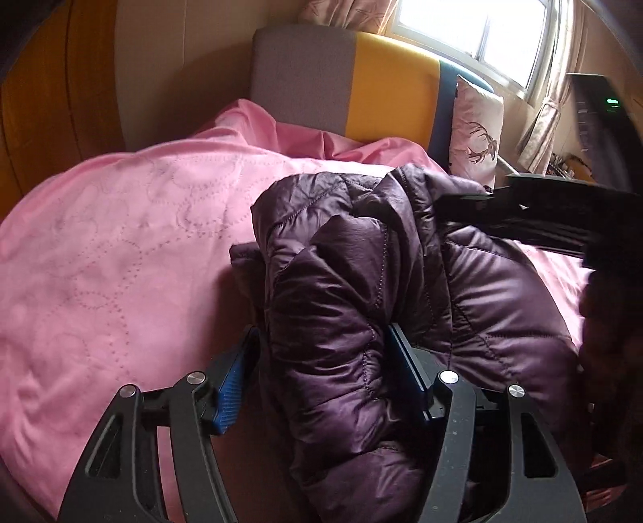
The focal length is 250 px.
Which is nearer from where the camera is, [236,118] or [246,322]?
[246,322]

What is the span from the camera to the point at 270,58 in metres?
0.662

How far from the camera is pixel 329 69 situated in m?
0.711

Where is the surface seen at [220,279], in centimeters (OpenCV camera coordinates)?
(-9.3, 1.0, 21.8)

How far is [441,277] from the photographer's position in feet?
0.519

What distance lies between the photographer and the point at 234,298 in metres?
0.207

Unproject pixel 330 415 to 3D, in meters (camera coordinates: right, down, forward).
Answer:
(0.004, 0.063, 0.094)

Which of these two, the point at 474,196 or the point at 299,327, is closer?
the point at 299,327

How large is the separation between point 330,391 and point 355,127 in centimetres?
98.5

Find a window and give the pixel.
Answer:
(474, 31)

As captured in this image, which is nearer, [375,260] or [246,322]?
[375,260]

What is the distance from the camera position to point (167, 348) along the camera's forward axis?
6.62 inches

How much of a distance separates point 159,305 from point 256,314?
9.6cm

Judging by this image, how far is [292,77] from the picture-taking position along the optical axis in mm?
716

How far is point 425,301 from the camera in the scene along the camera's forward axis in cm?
15.4

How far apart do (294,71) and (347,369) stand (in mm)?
984

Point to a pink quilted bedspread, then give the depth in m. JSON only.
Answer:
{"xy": [120, 241], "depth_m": 0.233}

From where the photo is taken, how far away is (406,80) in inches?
29.50

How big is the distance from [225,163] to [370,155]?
62.7cm

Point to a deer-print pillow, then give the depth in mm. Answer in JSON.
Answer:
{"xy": [476, 128], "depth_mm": 781}
